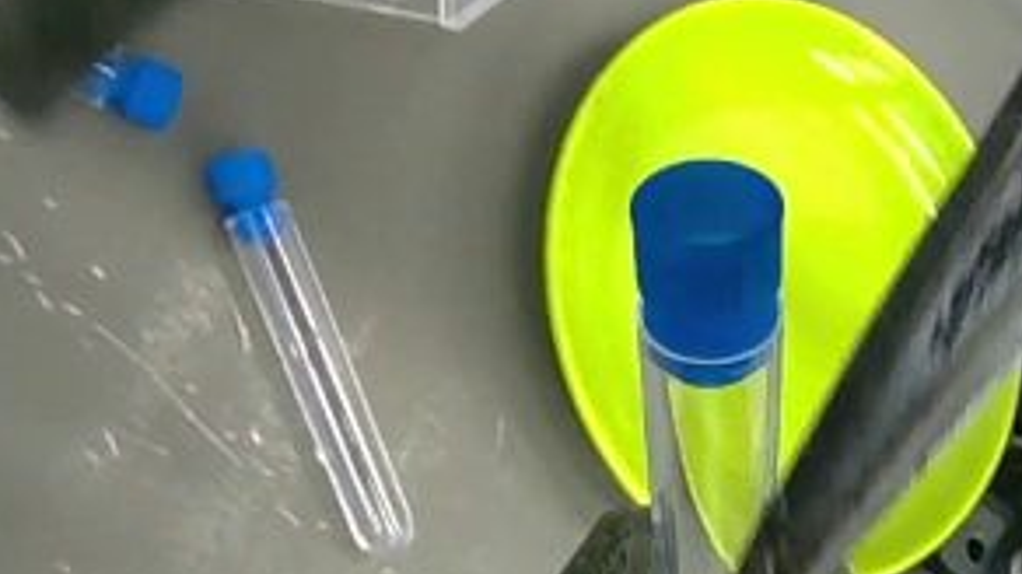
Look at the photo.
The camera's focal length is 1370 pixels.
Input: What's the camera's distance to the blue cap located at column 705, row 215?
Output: 4.3 in
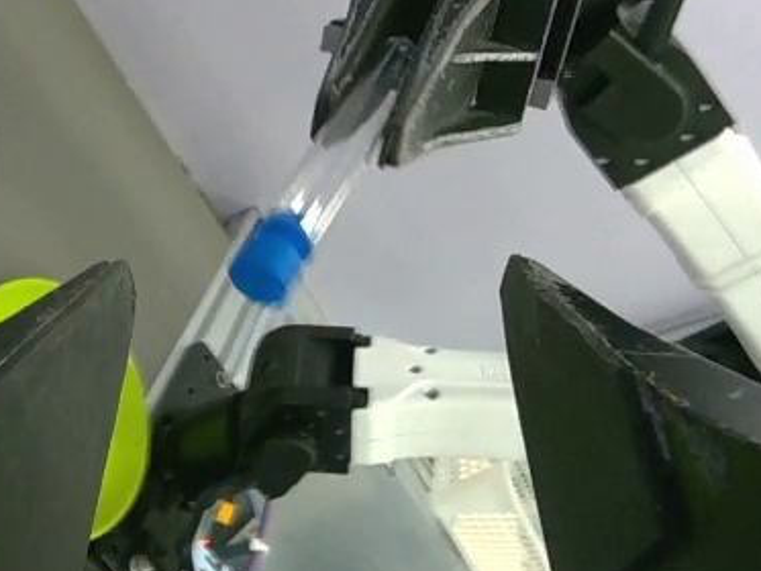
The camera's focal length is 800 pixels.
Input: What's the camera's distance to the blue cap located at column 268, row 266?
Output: 5.8 in
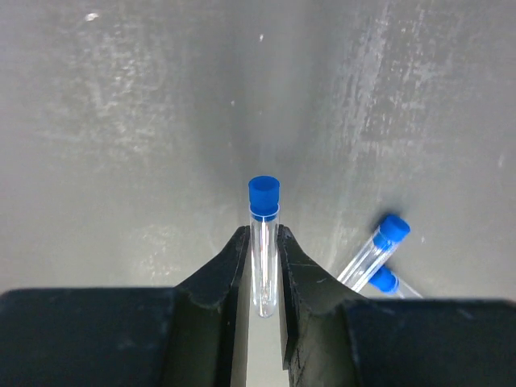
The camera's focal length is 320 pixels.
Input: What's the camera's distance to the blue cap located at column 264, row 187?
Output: 5.0 in
